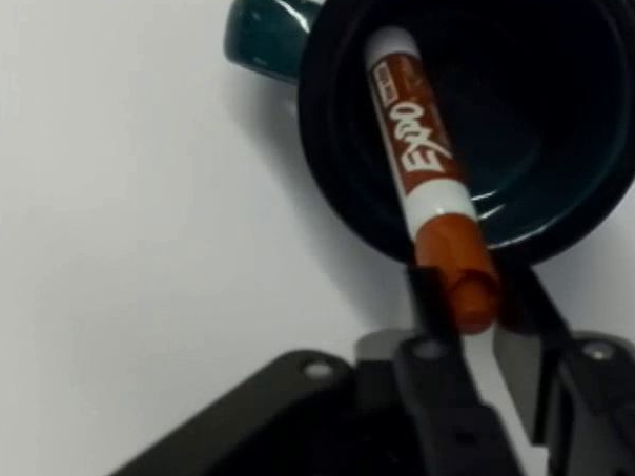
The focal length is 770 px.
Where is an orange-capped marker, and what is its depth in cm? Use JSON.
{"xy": [427, 171], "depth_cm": 20.3}
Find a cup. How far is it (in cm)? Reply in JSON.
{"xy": [515, 6], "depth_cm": 25.4}
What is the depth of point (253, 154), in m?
0.314
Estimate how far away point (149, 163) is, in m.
0.316
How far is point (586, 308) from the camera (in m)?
0.315
